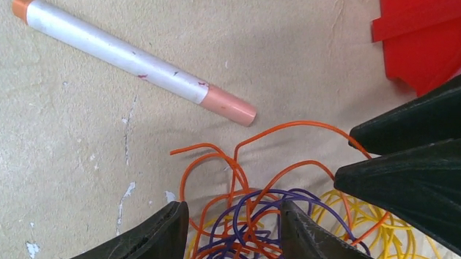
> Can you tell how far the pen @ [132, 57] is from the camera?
Roughly 0.152 m.
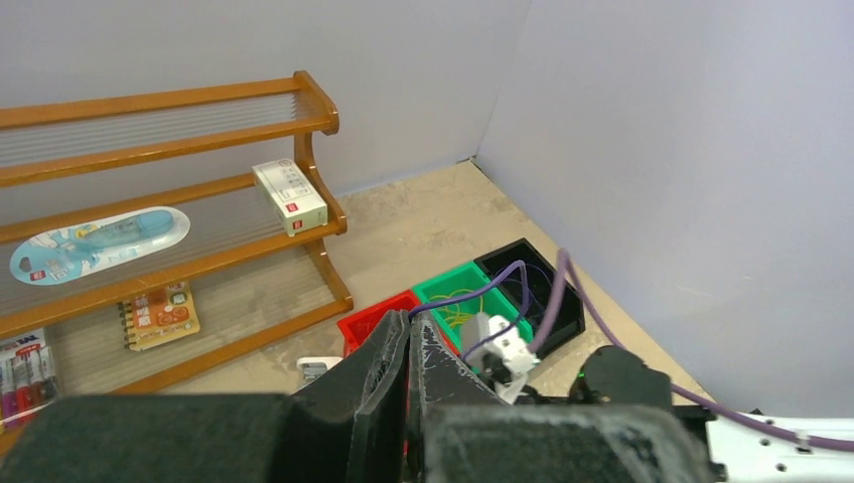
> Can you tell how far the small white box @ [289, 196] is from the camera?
Roughly 0.547 m.
